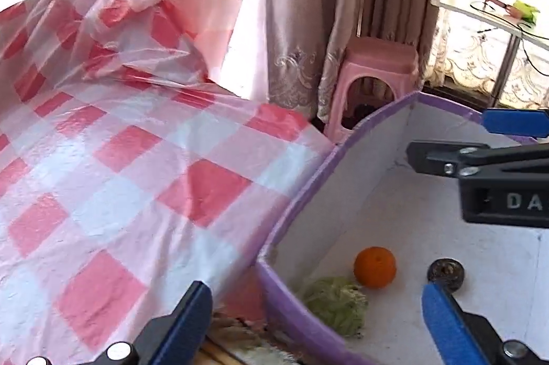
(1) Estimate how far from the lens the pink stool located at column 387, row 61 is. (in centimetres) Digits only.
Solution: 104.5
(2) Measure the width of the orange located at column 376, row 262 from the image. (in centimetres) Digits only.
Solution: 4.1
